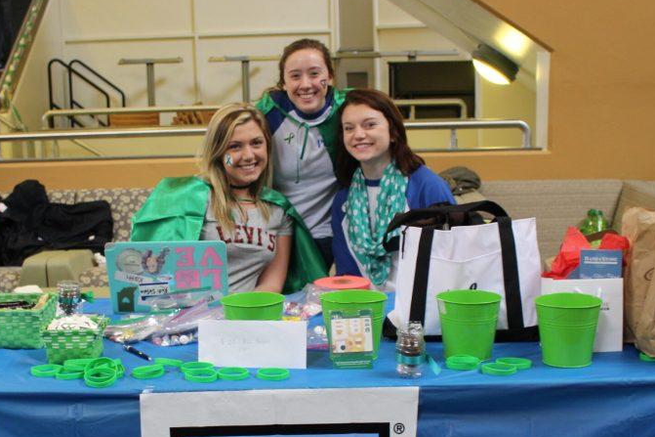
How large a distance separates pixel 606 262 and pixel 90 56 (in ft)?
29.1

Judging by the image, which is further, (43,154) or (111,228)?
(43,154)

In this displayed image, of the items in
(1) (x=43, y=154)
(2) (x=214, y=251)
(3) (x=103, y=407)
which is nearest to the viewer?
(3) (x=103, y=407)

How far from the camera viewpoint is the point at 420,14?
727 centimetres

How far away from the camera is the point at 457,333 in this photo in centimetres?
217

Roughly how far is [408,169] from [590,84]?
2.81 meters

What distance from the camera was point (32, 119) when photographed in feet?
30.9

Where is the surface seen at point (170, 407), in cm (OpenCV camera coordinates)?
(-31, 37, 203)

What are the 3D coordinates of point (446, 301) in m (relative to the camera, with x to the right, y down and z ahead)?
(0.25, 0.17, 2.17)

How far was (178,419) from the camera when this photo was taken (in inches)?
80.1

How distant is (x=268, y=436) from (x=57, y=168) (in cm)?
385

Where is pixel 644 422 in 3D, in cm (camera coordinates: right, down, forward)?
(63, 40, 206)

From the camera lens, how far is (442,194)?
299cm

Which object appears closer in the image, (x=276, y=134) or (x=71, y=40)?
(x=276, y=134)

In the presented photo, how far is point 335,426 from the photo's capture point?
2045 mm

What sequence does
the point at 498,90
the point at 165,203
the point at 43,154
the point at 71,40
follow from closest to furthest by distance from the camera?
the point at 165,203 → the point at 43,154 → the point at 498,90 → the point at 71,40

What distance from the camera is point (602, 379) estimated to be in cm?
204

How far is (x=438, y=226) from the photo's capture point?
232 cm

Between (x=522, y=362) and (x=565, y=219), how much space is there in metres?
3.22

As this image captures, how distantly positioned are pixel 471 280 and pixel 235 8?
856 cm

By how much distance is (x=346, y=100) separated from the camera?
3.06 m

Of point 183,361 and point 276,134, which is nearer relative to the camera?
point 183,361

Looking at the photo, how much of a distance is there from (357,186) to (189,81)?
776 cm
